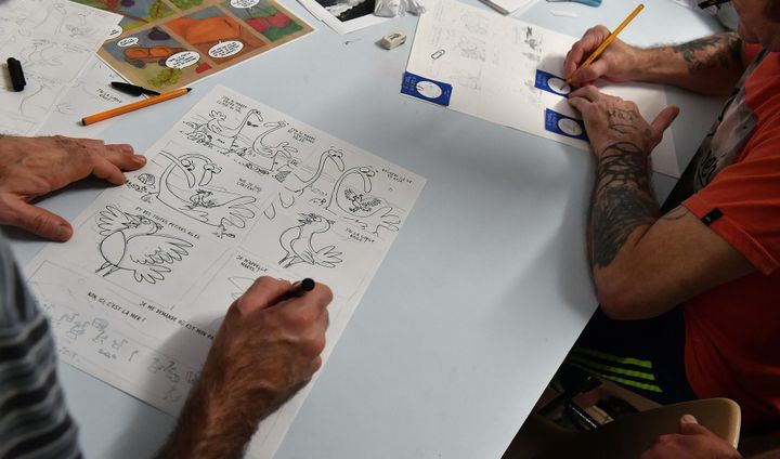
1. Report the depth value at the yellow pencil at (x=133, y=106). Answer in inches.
Estimated at 36 inches.
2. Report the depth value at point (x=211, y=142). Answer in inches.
36 inches.
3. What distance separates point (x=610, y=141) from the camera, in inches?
Looks like 40 inches.
